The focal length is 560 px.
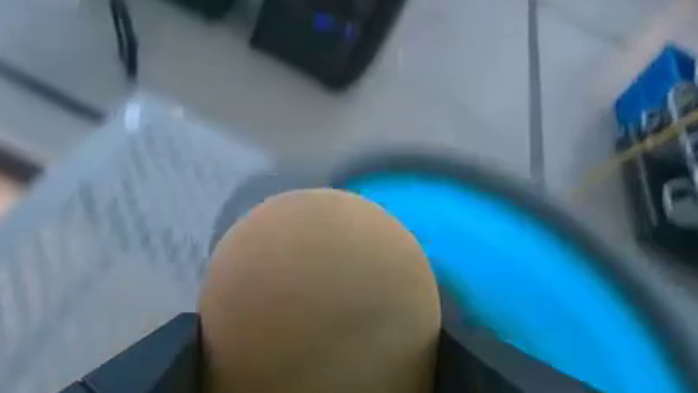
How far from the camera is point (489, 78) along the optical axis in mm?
3250

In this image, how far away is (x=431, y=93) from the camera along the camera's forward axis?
284.7 centimetres

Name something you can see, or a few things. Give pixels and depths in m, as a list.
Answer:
- olive-brown fruit (316, 376): 0.087 m

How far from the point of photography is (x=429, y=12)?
354.6cm

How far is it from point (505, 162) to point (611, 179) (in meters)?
0.676

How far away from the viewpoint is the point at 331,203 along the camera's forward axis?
10.2 cm

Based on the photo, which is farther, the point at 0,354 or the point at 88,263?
the point at 88,263

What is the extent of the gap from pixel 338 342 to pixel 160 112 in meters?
0.294

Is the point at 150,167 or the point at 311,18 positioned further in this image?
the point at 311,18

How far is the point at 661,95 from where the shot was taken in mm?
3277

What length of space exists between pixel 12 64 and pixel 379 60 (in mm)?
1683

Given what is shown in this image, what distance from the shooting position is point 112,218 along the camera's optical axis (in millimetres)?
273

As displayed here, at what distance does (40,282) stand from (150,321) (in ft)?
0.171

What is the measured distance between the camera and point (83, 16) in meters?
2.121

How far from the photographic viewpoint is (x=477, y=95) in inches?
119.71

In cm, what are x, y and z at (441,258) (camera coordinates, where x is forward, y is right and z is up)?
(29.9, 4.7, -3.3)

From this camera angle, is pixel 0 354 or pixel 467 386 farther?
pixel 0 354

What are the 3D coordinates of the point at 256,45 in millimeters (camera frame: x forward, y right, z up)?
(2458, -411, 658)
